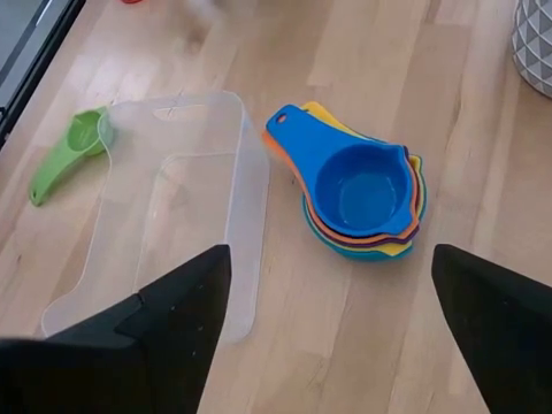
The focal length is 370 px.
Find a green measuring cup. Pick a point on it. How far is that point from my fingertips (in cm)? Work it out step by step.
Where the fingertips would meet: pixel (331, 268), depth ≈ 10.9 cm
Green measuring cup: pixel (81, 145), depth ≈ 40.9 cm
Forward = object depth − fingertip depth = 40.9 − 10.9 = 30.0 cm
Right of the fingertips ≈ -24.8 cm
Down from the fingertips ≈ -8.5 cm
Total distance = √(forward² + right² + down²) = √(30.0² + (-24.8)² + (-8.5)²) = 39.8 cm
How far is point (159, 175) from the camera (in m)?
0.384
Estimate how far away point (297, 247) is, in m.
0.315
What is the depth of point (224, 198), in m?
0.353
